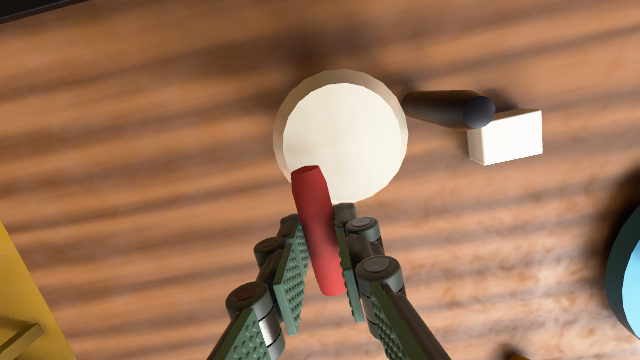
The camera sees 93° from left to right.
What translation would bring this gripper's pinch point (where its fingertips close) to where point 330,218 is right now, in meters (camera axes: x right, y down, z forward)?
(0.005, -0.013, 0.001)

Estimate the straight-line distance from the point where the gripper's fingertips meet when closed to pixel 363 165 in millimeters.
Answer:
68

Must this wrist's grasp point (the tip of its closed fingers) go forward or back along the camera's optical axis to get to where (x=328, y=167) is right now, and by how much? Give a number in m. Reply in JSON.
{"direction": "forward", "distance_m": 0.044}

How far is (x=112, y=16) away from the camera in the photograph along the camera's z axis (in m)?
0.304

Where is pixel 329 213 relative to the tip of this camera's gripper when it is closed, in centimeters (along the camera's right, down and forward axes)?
(0.5, -1.5, 0.1)

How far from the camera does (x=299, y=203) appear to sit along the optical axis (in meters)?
0.166

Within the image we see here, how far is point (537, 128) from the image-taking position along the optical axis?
29.7 cm

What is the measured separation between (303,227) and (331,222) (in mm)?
16

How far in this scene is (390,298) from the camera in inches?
3.56

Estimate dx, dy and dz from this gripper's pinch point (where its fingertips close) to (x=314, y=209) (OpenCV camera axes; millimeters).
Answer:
(-4, -18, -3)

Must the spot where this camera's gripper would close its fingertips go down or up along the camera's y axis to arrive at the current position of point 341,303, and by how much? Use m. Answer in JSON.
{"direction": "down", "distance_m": 0.125}

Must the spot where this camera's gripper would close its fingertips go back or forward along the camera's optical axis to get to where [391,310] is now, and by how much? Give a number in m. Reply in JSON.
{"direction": "back", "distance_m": 0.082}

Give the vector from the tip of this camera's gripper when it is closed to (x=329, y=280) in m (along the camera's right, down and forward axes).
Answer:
(0.005, 0.023, 0.007)

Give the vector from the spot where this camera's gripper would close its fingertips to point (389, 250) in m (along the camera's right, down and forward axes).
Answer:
(0.084, 0.052, 0.205)

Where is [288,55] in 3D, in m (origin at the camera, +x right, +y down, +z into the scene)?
(-0.032, -0.127, 0.313)

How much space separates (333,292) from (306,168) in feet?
0.242

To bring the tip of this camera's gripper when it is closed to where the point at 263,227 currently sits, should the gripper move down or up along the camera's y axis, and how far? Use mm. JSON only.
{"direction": "down", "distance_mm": 23}

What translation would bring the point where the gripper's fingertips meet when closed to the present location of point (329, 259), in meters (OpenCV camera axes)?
(0.005, 0.011, 0.004)

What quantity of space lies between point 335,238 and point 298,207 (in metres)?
0.027

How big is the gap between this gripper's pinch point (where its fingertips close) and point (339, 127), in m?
0.079
